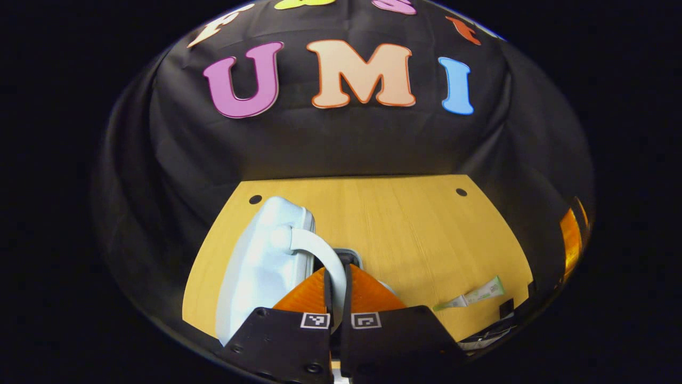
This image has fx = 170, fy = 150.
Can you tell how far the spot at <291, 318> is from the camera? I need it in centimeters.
6.3 cm.
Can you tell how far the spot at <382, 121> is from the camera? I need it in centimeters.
51.2 cm.
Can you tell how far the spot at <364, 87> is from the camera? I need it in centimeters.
42.2 cm.
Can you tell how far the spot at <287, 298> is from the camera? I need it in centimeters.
8.8 cm.
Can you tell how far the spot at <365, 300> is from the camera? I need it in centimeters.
8.8 cm.
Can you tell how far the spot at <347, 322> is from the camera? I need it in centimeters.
6.3 cm.
